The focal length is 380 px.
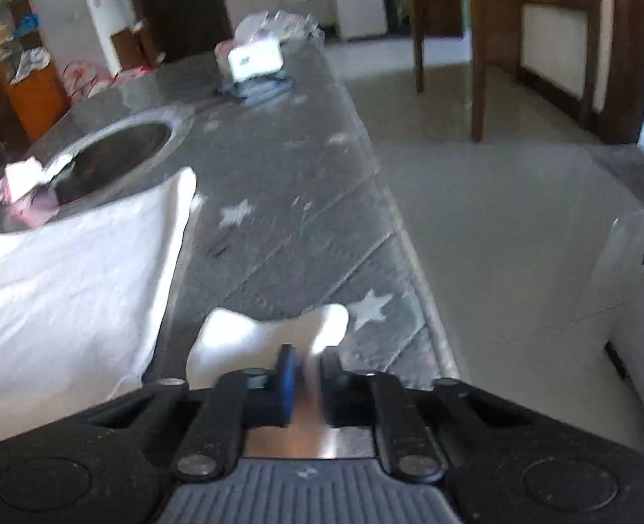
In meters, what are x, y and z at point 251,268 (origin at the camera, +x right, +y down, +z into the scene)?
(-0.044, 0.004, 0.234)

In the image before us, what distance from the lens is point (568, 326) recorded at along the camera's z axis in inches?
34.75

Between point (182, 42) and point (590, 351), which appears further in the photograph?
point (182, 42)

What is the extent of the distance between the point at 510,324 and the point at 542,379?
18.7cm

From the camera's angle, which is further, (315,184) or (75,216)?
(75,216)

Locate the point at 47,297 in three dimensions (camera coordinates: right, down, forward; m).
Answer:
(-0.219, 0.028, 0.243)

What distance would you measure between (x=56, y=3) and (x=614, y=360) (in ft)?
14.908

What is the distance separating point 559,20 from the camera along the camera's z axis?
4.795ft

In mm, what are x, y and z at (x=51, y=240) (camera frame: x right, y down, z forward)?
(-266, -21, 302)

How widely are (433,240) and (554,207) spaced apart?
53.8cm

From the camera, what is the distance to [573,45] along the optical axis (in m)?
1.445

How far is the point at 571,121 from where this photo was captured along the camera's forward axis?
168.0cm

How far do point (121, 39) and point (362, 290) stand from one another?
4133 mm

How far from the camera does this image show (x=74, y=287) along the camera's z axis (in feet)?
0.805

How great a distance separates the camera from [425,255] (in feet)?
3.814

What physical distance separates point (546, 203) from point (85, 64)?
12.784 feet

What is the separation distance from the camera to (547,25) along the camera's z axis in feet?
5.206

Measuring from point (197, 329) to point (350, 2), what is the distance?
3.980 m

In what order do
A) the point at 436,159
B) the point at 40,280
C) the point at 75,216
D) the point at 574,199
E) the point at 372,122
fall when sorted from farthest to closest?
the point at 372,122 > the point at 436,159 > the point at 574,199 > the point at 75,216 > the point at 40,280

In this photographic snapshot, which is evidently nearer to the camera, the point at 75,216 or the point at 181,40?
the point at 75,216

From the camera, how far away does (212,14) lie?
11.446 feet

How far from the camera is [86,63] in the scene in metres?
2.772

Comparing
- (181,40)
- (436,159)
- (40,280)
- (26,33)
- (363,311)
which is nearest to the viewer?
(363,311)
